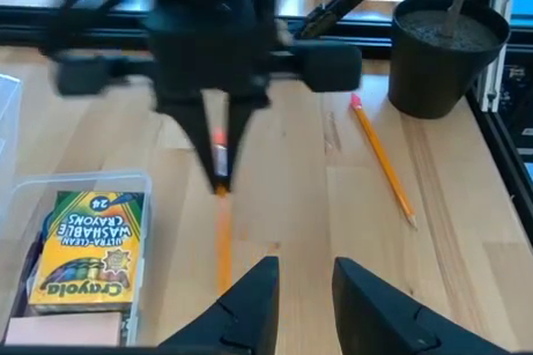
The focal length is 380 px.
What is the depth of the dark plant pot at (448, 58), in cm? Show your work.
Actual size ~ 10.1 cm
Opposite edges: (391, 56), (491, 61)
Size in the image = sqrt((491 - 391)**2 + (61 - 56)**2) = 100 px
Depth = focal length * actual size / size in the image = 380 * 10.1 / 100 = 38.4 cm
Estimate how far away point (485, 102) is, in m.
0.456
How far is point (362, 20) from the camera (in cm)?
54.1
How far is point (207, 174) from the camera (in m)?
0.266
